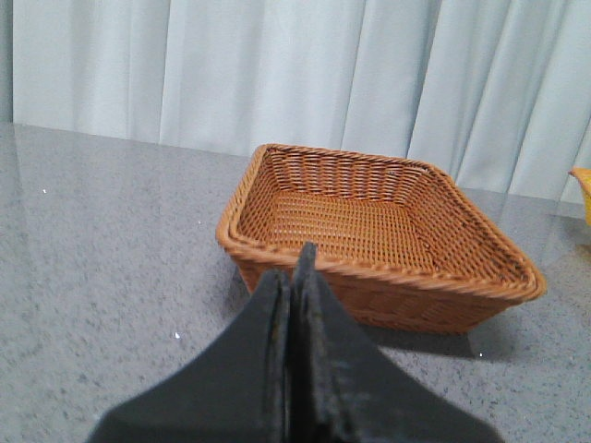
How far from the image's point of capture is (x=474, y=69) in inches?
29.20

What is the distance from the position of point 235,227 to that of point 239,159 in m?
0.455

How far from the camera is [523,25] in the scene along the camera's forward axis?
71.4cm

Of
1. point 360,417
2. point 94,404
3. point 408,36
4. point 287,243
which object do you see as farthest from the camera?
point 408,36

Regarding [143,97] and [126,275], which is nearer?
[126,275]

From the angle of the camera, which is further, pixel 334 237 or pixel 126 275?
pixel 334 237

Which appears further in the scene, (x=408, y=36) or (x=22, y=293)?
(x=408, y=36)

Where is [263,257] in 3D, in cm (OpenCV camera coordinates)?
(-2.2, 3.8, 30.1)

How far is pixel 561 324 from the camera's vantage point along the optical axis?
0.404 metres

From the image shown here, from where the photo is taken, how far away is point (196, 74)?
762 millimetres

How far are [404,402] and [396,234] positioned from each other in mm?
466

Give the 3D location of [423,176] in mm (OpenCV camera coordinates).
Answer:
(169, -32, 603)

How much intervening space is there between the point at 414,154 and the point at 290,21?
0.303 metres

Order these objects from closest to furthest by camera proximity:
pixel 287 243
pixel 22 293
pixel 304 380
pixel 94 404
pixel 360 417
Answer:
pixel 360 417
pixel 304 380
pixel 94 404
pixel 22 293
pixel 287 243

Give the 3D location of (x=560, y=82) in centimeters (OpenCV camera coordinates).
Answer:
(42.8, -19.2, 73.9)

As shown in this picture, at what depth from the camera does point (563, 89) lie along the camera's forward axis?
0.742 m

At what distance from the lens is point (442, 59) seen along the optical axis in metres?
0.727

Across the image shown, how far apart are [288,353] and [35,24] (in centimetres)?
82.8

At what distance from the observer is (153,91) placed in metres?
0.774

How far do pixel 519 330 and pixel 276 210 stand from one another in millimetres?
281

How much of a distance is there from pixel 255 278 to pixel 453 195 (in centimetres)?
28.2

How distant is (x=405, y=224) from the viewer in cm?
55.4

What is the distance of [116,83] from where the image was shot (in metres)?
0.772
